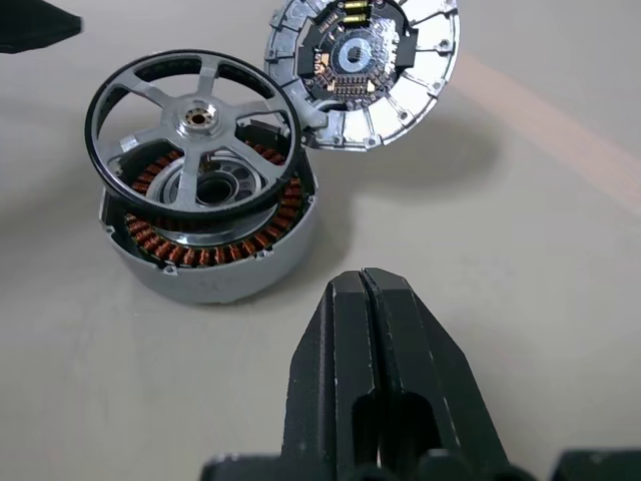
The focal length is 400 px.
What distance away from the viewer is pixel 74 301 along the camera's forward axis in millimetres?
172

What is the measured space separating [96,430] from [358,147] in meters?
0.15

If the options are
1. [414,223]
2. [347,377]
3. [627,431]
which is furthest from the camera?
[414,223]

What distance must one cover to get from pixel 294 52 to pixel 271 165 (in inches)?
2.48

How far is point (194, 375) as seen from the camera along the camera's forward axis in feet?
0.50

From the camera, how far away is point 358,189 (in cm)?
20.9

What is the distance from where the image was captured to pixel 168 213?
5.74 inches

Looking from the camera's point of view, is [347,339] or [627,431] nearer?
[347,339]

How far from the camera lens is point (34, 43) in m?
0.16

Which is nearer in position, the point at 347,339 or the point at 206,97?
the point at 347,339

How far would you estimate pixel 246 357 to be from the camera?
0.16 m

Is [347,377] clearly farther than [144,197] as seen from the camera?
No

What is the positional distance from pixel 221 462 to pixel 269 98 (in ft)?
0.51

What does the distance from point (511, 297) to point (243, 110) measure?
0.14 meters

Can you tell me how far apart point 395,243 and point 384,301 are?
0.383 feet

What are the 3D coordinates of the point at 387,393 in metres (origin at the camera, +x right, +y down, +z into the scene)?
(0.012, 0.025, 0.064)

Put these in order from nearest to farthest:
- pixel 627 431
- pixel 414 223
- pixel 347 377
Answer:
pixel 347 377 < pixel 627 431 < pixel 414 223

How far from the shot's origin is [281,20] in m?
0.18

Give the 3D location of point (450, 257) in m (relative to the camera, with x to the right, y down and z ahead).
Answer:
(0.064, 0.008, 0.186)

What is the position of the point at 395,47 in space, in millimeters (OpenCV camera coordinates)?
(35, -83, 169)

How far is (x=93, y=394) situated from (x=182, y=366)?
3.4cm

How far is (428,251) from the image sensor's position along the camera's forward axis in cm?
18.8

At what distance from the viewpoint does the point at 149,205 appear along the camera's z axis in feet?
0.48
